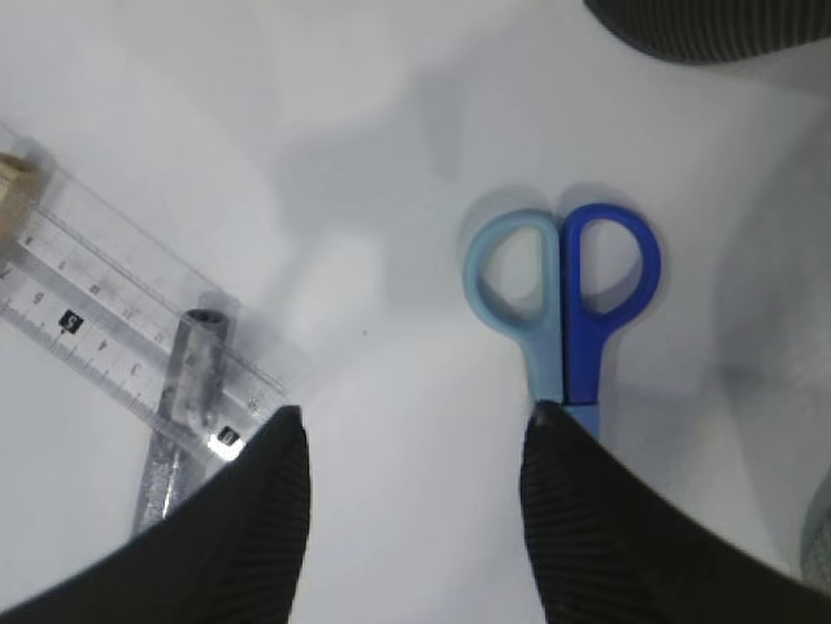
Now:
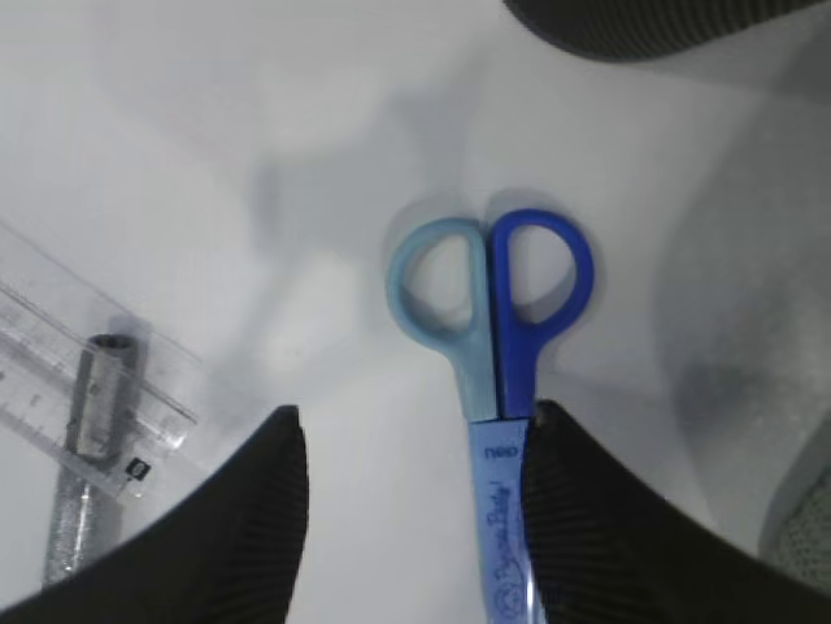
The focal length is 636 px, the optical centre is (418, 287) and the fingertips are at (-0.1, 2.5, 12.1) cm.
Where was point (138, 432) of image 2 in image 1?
[228, 401]
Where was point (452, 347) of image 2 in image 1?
[522, 334]
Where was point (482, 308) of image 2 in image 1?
[553, 298]
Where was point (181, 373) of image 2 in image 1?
[268, 346]
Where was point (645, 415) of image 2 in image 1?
[701, 407]
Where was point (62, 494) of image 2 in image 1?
[155, 459]
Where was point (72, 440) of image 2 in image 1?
[167, 407]
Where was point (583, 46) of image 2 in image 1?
[660, 48]
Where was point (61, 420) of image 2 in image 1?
[158, 388]
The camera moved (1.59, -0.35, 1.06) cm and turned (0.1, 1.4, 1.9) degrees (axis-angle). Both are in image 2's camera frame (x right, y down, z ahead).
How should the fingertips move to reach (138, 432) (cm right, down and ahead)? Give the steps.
In image 1: (228, 401)
Lens distortion: small
Without the rotation = (228, 401) rotated by (-0.1, -1.4, -1.9) degrees = (215, 410)
Disparity in x = 215 - 138 = 77 px
Pixels from centre = 215 - 418 = -203 px
Depth = (focal length * move right - pixels from centre * move ahead) / disparity = (636 * 1.59 - (-203) * 1.06) / 77 = (1011.24 - (-215.18)) / 77 = 1226.42 / 77 = 15.9 cm
Right of the camera = (x - centre x) * depth / focal length = (138 - 418) * 15.9 / 636 = -7.0 cm
Down from the camera = (y - centre y) * depth / focal length = (432 - 287) * 15.9 / 636 = 3.6 cm
Offset = (right, down, depth) - fingertips = (-7.0, 3.6, 15.9) - (-0.1, 2.5, 12.1) = (-6.9, 1.1, 3.8) cm
Is that point where the fingertips would close? no
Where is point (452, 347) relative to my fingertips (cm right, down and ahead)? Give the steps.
In image 1: (522, 334)
Lens distortion: small
Without the rotation = (522, 334) rotated by (-0.1, -1.4, -1.9) degrees = (508, 332)
Disparity in x = 508 - 452 = 56 px
Pixels from centre = 508 - 418 = 90 px
Depth = (focal length * move right - pixels from centre * move ahead) / disparity = (636 * 1.59 - 90 * 1.06) / 56 = (1011.24 - 95.4) / 56 = 915.84 / 56 = 16.4 cm
Right of the camera = (x - centre x) * depth / focal length = (452 - 418) * 16.4 / 636 = 0.9 cm
Down from the camera = (y - centre y) * depth / focal length = (347 - 287) * 16.4 / 636 = 1.5 cm
Offset = (right, down, depth) - fingertips = (0.9, 1.5, 16.4) - (-0.1, 2.5, 12.1) = (1.0, -1.0, 4.3) cm
Is that point where the fingertips would close? no
